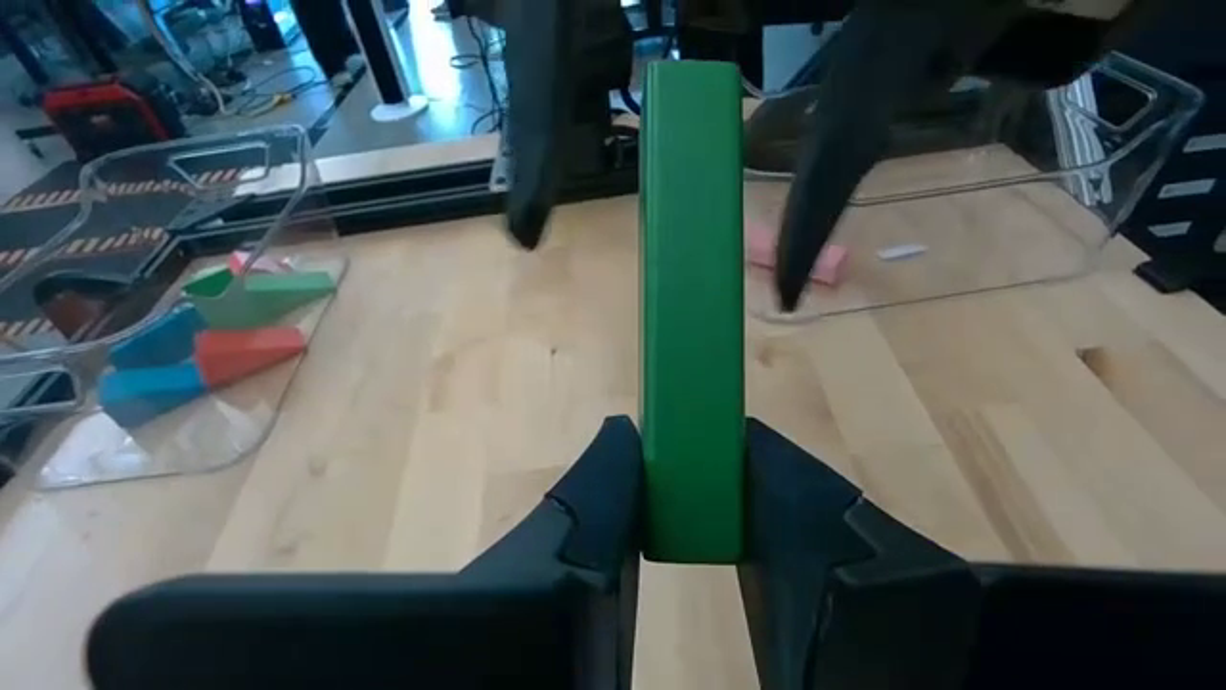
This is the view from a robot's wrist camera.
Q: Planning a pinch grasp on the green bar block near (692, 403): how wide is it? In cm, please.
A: 1.5
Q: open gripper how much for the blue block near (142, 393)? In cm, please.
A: 3.0
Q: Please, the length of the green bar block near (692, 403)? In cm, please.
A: 7.5
